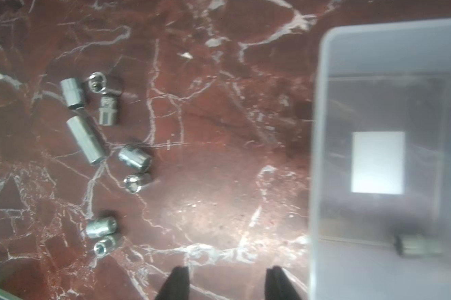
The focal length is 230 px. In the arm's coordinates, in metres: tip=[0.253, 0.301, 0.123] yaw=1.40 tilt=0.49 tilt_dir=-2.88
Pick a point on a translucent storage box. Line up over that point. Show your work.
Translucent storage box: at (436, 128)
Spot straight below the gripper: (254, 205)
Offset right in the image ~ 0.134 m
Offset up in the image ~ 0.063 m
Image right, in the arm's axes = (cos(yaw), sin(yaw)) = (cos(1.40), sin(1.40)) = (0.170, 0.985)
Image up, in the arm's axes = (-sin(yaw), cos(yaw)) = (-0.985, 0.170)
Move = offset right * image right + offset up * image up = 0.134 * (0.170, 0.985) + 0.063 * (-0.985, 0.170) = (-0.039, 0.143) m
Goal = tip + move = (0.253, 0.301) + (-0.039, 0.143) = (0.214, 0.444) m
Distance to move = sqrt((-0.039)**2 + 0.143**2) = 0.148 m
Lined up already (within 0.02 m)? 0.148 >= 0.02, so no
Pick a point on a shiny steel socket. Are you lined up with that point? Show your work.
Shiny steel socket: at (89, 144)
Spot straight below the gripper: (254, 205)
Offset right in the image ~ -0.162 m
Offset up in the image ~ 0.050 m
Image right, in the arm's axes = (cos(yaw), sin(yaw)) = (cos(1.40), sin(1.40)) = (0.170, 0.985)
Image up, in the arm's axes = (-sin(yaw), cos(yaw)) = (-0.985, 0.170)
Move = offset right * image right + offset up * image up = -0.162 * (0.170, 0.985) + 0.050 * (-0.985, 0.170) = (-0.077, -0.151) m
Goal = tip + move = (0.253, 0.301) + (-0.077, -0.151) = (0.176, 0.150) m
Distance to move = sqrt((-0.077)**2 + (-0.151)**2) = 0.169 m
Lined up (within 0.02 m)? 0.169 >= 0.02, so no
